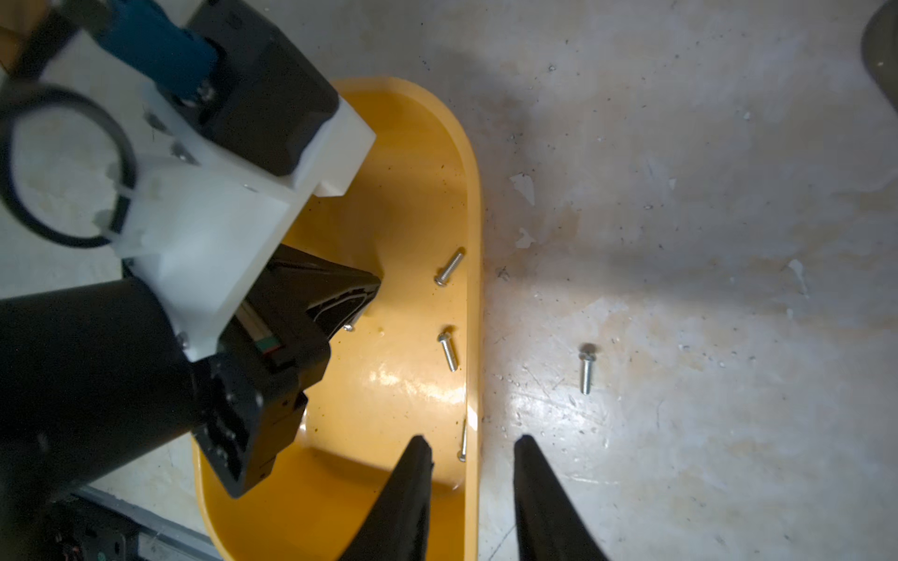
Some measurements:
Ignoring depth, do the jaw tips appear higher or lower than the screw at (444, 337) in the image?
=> lower
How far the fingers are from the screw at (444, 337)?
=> ~0.104m
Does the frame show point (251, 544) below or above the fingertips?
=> below
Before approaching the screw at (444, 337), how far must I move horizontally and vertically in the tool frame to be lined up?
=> left: 0.007m, down: 0.032m
